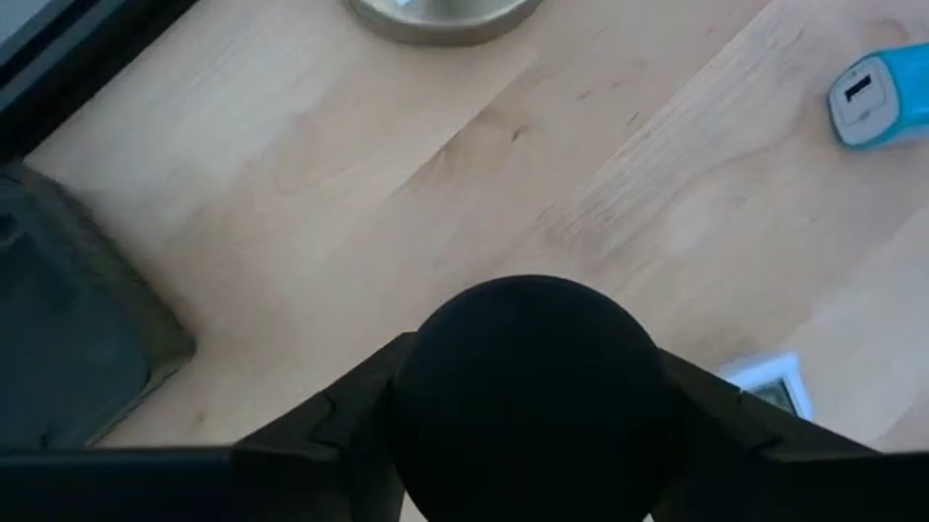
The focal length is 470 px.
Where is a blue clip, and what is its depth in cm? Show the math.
Location: (878, 94)
Endpoints: (874, 51), (887, 144)
Span in the image = sqrt((887 - 874)^2 + (144 - 51)^2) = 94 px
True span: about 3.1 cm
Distance from the camera = focal length * true span / span in the image = 470 * 3.1 / 94 = 15.5 cm
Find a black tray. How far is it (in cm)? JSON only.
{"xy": [58, 332], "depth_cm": 17.3}
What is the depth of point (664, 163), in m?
0.18
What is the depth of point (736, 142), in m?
0.18
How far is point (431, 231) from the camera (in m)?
0.18
